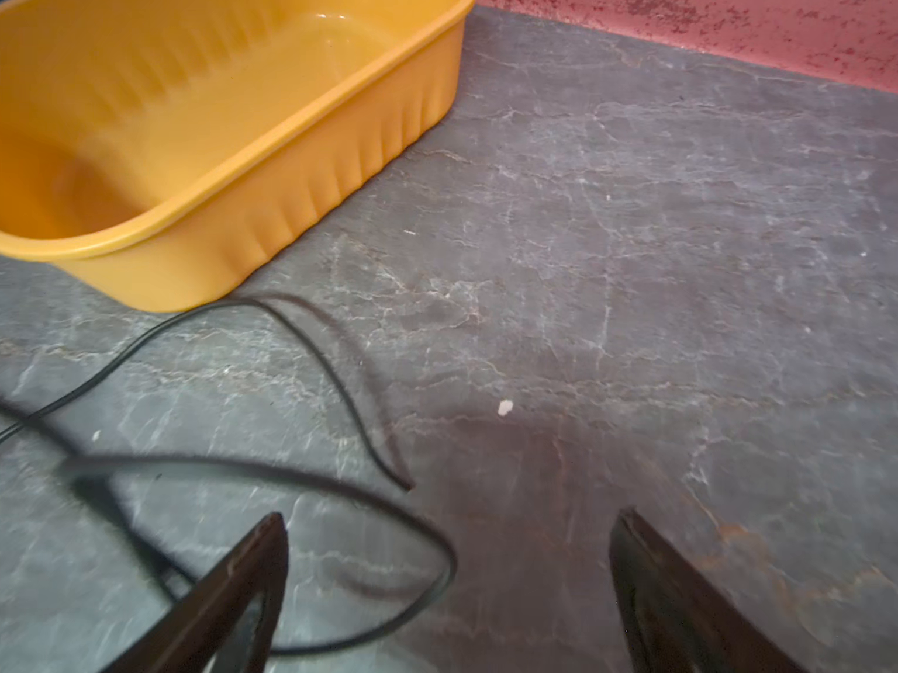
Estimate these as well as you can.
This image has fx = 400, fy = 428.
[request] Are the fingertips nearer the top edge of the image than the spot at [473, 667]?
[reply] yes
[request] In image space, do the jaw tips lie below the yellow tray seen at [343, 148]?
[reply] yes
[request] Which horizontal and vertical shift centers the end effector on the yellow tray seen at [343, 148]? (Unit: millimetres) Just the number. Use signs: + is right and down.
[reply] [-43, -69]
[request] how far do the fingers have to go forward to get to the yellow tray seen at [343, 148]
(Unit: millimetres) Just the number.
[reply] 133
